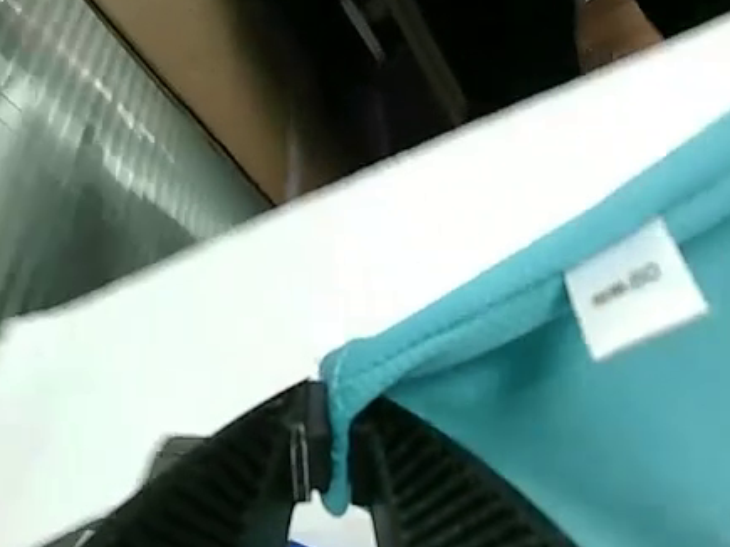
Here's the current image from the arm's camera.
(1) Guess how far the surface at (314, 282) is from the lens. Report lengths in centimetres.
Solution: ~51.0 centimetres.
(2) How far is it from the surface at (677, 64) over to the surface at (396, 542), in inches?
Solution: ~18.0 inches.
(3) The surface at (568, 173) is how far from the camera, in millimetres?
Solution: ~463 millimetres.
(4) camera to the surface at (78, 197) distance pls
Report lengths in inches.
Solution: ~37.9 inches.
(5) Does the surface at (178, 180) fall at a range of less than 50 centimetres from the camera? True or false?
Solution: False.
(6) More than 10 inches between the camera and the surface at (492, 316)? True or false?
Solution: False.
